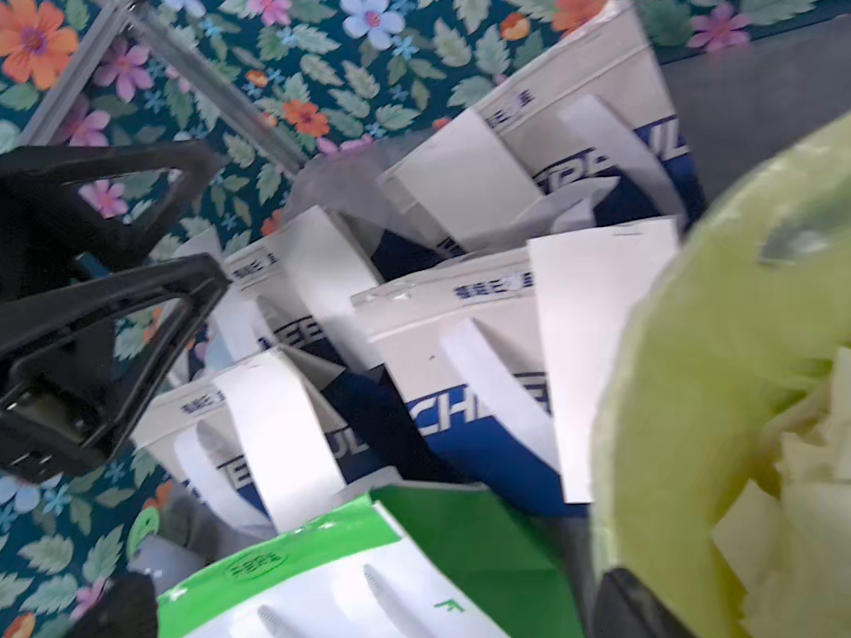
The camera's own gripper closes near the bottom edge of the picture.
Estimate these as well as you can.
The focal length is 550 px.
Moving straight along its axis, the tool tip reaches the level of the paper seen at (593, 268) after 19.9 centimetres.
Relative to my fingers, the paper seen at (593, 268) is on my right.
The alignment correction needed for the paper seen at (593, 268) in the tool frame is 11.9 centimetres right and 3.3 centimetres down.
